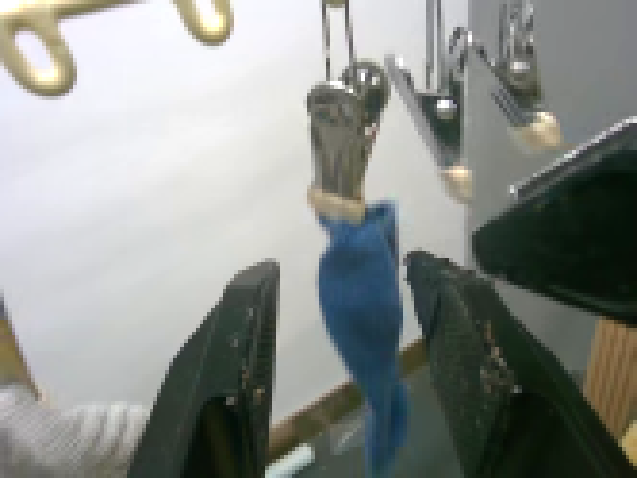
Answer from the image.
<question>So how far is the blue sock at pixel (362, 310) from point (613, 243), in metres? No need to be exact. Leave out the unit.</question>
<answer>0.07</answer>
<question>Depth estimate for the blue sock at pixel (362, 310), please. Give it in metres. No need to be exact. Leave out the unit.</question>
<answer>0.12</answer>
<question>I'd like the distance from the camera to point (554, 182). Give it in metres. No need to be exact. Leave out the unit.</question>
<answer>0.08</answer>
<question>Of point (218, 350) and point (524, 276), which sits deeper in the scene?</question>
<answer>point (524, 276)</answer>
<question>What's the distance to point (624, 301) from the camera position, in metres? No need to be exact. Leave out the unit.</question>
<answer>0.07</answer>
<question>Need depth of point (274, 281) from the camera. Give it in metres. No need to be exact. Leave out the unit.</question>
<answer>0.09</answer>
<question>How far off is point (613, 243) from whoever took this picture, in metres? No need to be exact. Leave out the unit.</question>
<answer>0.07</answer>
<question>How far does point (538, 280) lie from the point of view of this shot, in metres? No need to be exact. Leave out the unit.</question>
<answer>0.09</answer>
